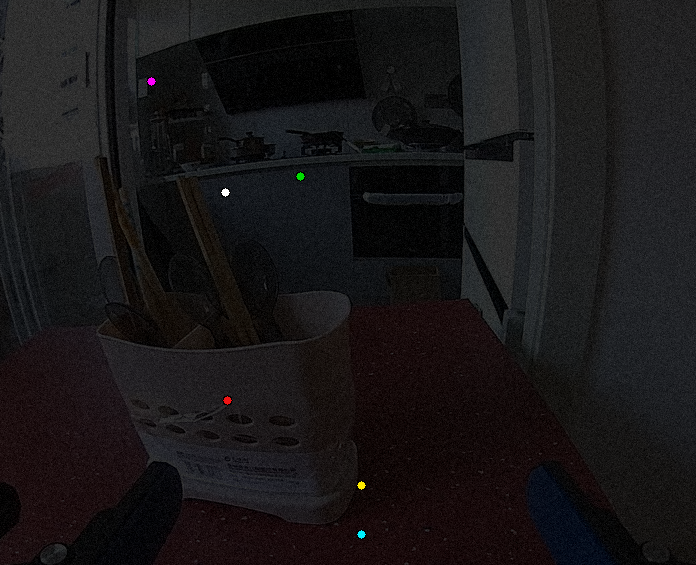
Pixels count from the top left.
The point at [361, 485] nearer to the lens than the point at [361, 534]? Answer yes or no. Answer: no
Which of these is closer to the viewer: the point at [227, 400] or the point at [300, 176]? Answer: the point at [227, 400]
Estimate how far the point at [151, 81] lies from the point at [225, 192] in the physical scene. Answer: 101.4 cm
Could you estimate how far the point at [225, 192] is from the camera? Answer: 199.9 cm
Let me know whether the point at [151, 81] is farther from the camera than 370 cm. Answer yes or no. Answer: no
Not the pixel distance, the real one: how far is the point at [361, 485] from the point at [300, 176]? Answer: 180.4 cm
